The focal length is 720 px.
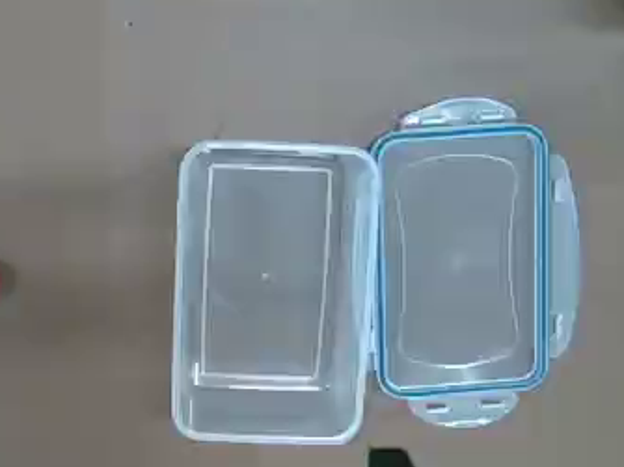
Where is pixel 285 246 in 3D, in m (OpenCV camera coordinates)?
(-0.021, 0.009, 0.538)

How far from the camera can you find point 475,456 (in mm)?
589

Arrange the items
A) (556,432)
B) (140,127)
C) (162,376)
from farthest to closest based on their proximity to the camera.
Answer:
(556,432), (162,376), (140,127)

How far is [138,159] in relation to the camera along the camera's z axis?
51.0 cm

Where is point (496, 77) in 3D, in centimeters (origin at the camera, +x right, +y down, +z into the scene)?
(13.0, -11.3, 53.8)

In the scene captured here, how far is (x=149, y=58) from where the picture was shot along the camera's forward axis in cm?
49.9

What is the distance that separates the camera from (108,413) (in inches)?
21.28

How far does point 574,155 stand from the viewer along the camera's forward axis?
21.96 inches

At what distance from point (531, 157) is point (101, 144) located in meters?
0.311

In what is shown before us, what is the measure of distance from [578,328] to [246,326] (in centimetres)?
25.1

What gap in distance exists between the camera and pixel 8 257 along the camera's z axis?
508 millimetres

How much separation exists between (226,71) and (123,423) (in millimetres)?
277

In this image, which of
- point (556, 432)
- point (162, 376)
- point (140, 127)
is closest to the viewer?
point (140, 127)

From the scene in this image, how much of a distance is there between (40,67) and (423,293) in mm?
326

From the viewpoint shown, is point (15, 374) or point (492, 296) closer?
point (15, 374)

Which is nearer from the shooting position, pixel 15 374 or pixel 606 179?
pixel 15 374

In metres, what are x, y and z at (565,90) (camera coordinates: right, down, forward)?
(0.180, -0.104, 0.548)

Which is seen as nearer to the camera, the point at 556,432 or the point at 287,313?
the point at 287,313

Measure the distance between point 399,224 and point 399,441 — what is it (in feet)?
0.559

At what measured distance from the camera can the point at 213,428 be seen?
505 mm

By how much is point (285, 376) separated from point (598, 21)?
344 mm

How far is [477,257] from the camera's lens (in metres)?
0.559

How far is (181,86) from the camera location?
506 millimetres
